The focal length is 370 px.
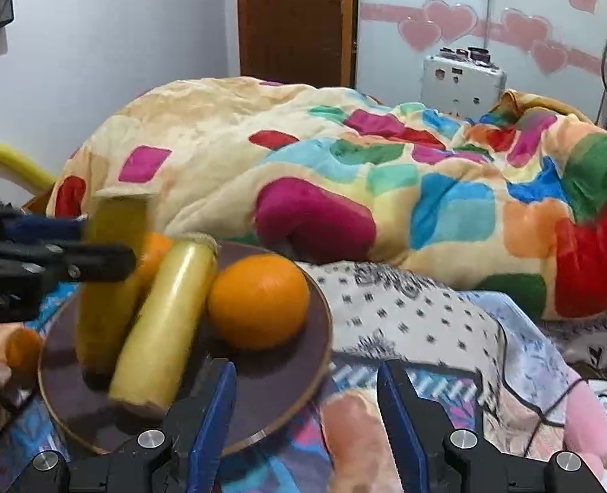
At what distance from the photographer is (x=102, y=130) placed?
0.693 meters

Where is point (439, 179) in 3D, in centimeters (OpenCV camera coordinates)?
(19.7, -10.0, 50.5)

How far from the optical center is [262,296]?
7.80 inches

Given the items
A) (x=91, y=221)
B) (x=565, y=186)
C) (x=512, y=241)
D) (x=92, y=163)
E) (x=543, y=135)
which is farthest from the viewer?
(x=92, y=163)

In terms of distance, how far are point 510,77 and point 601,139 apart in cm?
146.5

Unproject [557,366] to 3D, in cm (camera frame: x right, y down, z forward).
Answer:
(30.9, 13.7, 34.9)

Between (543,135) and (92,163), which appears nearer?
(543,135)

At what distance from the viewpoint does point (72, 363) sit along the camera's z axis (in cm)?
19.7

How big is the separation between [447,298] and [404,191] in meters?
0.250

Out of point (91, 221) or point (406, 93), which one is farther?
point (406, 93)

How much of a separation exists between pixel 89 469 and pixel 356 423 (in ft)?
0.458

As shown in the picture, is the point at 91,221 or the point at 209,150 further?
the point at 209,150

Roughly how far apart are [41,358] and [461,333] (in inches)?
11.13

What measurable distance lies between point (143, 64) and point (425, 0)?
152.5 centimetres

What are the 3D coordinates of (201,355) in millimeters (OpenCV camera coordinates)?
(-64, 68, 216)

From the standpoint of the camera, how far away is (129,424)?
0.546 ft

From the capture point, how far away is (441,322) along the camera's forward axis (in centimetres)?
24.0

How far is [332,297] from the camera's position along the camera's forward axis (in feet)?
0.849

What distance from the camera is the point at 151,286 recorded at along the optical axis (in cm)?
21.2

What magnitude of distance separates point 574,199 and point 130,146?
31.21 inches

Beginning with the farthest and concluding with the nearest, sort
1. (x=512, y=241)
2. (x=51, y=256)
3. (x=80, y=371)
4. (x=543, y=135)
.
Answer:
(x=543, y=135)
(x=512, y=241)
(x=80, y=371)
(x=51, y=256)

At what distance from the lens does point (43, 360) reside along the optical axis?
18.4 centimetres

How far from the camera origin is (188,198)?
1.712 ft
